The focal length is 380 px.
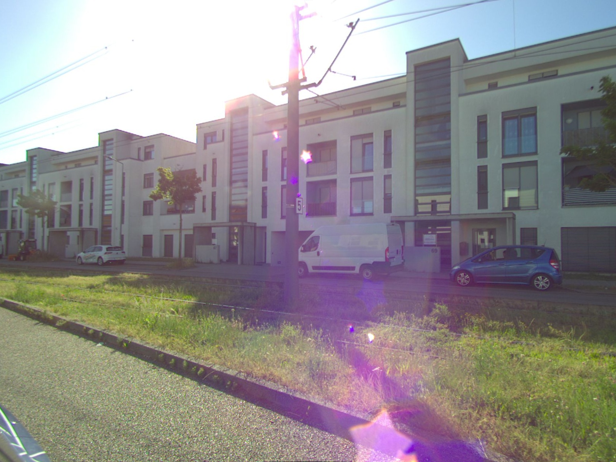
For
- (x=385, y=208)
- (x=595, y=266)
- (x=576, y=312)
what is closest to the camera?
(x=576, y=312)

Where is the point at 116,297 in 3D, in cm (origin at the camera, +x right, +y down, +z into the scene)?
(-527, 178, 1061)

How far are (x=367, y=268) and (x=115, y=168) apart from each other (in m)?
33.8

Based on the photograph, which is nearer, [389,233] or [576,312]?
[576,312]

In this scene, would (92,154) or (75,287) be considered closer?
(75,287)

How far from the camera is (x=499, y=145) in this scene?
20.9 m

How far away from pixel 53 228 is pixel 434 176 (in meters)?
44.2

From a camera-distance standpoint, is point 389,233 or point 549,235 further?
point 549,235

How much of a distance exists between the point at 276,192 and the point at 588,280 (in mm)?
19888

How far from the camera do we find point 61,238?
41.0m

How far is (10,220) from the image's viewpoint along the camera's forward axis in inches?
2027

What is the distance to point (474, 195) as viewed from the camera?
21.5 meters

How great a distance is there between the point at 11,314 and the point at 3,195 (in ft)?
192

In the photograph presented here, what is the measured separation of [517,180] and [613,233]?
4901 mm

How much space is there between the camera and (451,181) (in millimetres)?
22064

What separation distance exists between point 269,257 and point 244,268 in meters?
4.55

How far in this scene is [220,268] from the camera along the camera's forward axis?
25.4 m

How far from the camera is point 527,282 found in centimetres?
1340

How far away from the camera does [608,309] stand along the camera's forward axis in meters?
8.57

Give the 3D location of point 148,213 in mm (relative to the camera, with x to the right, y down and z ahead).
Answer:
(-16485, -1801, 39865)

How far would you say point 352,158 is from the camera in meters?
25.8

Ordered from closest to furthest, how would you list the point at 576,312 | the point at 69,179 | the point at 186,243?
1. the point at 576,312
2. the point at 186,243
3. the point at 69,179

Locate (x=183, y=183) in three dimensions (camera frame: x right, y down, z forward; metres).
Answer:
(-7.58, -2.78, 23.36)
